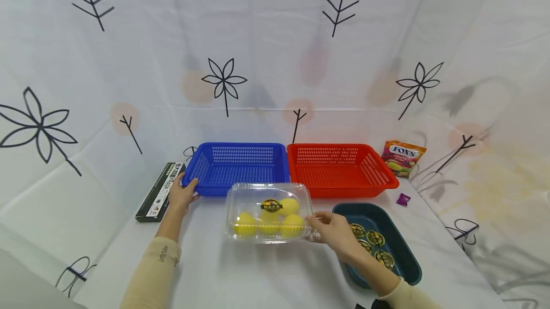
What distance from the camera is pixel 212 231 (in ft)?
1.945

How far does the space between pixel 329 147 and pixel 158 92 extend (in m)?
0.669

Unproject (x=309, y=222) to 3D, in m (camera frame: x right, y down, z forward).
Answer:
(0.094, 0.169, 0.451)

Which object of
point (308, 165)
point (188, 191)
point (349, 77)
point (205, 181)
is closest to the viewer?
point (188, 191)

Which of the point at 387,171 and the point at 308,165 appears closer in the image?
the point at 387,171

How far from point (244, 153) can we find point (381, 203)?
0.546m

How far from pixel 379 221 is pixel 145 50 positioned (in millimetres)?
883

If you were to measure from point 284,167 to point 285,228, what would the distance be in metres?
0.261

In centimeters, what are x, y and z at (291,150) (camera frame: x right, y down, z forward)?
(9.5, -1.5, 79.4)

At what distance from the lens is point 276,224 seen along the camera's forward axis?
20.49 inches

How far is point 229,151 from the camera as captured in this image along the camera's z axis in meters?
0.856

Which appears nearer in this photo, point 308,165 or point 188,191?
point 188,191

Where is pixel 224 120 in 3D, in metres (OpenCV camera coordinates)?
(-0.162, -0.140, 0.753)

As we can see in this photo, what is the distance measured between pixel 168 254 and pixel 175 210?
0.122 meters

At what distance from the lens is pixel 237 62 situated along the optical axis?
1.967 ft

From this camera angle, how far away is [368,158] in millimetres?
797

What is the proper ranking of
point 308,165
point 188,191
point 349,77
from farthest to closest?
point 308,165 → point 349,77 → point 188,191

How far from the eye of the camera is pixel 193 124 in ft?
2.513

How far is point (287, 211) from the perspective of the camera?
55.8cm

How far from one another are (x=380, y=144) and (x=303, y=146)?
0.308 m

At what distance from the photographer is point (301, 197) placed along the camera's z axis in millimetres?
518

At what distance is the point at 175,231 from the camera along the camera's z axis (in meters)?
0.479
